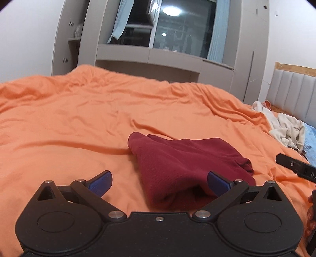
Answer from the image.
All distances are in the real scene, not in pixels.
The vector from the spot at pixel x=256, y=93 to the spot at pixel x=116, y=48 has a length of 2.041 m.
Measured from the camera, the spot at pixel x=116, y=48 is 1.561 m away.
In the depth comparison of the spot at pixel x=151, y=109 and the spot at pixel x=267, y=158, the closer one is the spot at pixel x=267, y=158.
